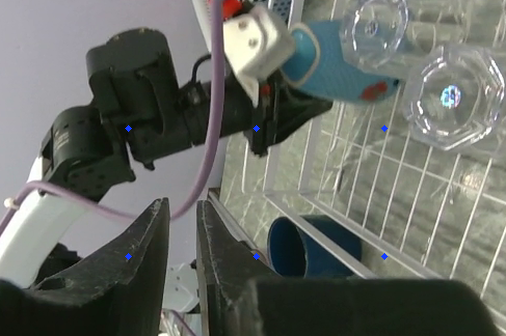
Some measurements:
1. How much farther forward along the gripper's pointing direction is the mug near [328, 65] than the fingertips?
202 mm.
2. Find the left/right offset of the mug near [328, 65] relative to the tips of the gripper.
117 mm right.
